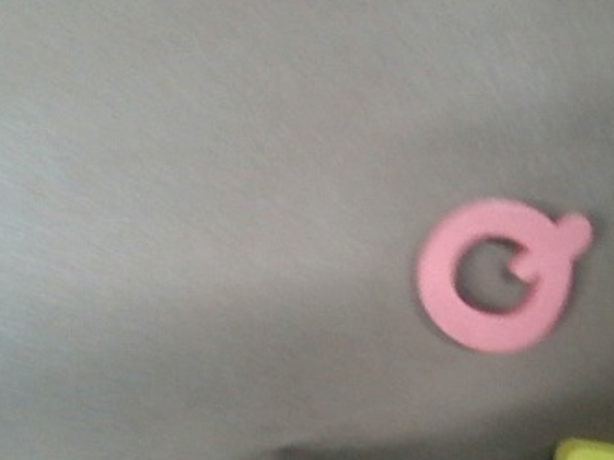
**How much distance separates the camera from the spot at pixel 221,366? Round it.**
It's 6 inches away.

**Now find how far the spot at pixel 221,366 is from the spot at pixel 514,394. Round it.**
Around 3 inches.

**How far is the spot at pixel 175,338 away from the spot at pixel 52,178? Round it.**
About 2 inches.

**How far are the spot at pixel 102,99 and the spot at pixel 329,242 from each other? Round it.**
About 2 inches apart.

